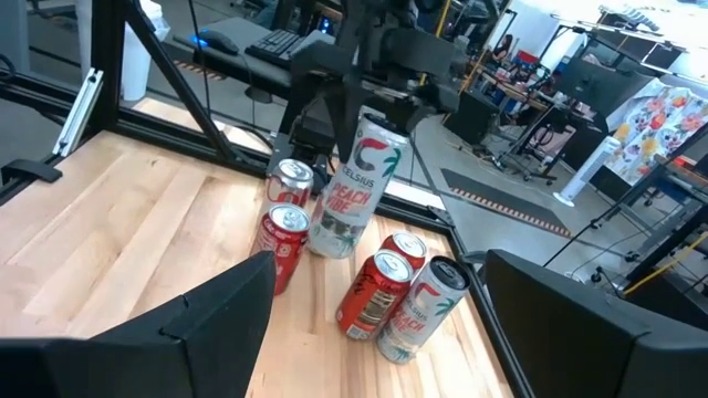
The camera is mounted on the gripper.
Q: Check the length of the canned beverage @ (377, 291). A rough figure will do. Tell me briefly.
A: Estimated 13 centimeters.
Q: How wide does the canned beverage @ (377, 291) measure? A rough figure will do. Tell me briefly.
A: 6 centimeters or so.
Q: How wide does the hand have to open to take the white can @ (347, 200)? A rough figure will do. Answer in a sentence.
A: I'd estimate 5 centimeters.
Q: Which of the silver can @ (289, 182) and the red can @ (281, 237) is at the front, depth-wise? Answer in a sentence.
A: The closer one is the red can.
